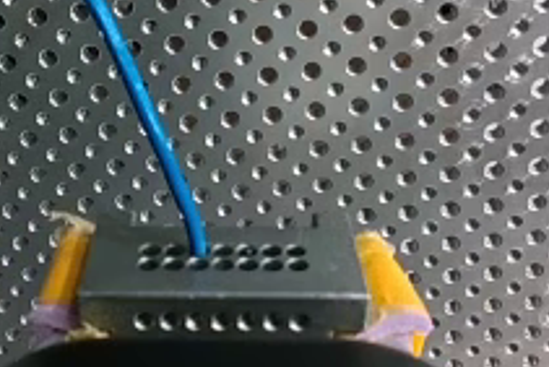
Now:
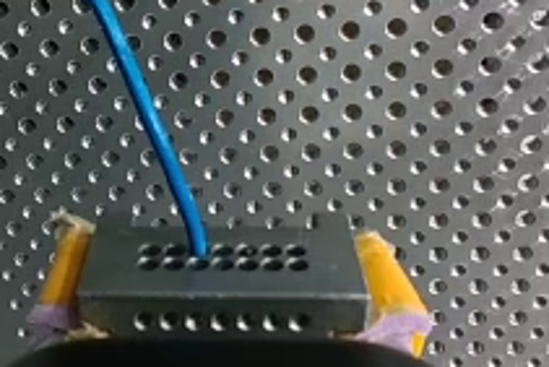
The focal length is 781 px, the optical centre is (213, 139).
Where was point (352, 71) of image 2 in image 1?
[309, 28]
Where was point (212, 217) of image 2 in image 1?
hidden
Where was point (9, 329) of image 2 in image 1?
out of view
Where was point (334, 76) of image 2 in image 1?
[290, 34]
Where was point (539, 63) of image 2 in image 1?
[498, 8]
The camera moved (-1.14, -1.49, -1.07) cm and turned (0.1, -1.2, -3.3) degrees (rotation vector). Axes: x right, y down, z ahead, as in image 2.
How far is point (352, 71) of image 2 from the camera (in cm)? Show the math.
In image 1: (309, 28)
Lens distortion: small
With the camera's turn undone = (309, 28) rotated by (-0.1, 1.2, 3.3) degrees = (332, 35)
Parallax in y = 35 − 71 = -36 px
Pixels from centre = 35 − 139 = -104 px
Depth = (focal length × move down − pixels from centre × move ahead) ÷ parallax = (781 × (-1.49) − (-104) × (-1.07)) ÷ (-36) = (-1163.69 − 111.28) ÷ (-36) = -1274.97 ÷ (-36) = 35.4 cm
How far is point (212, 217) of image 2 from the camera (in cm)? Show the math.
In image 1: hidden, so can't triangulate
Depth by eye ≈ 40.1 cm
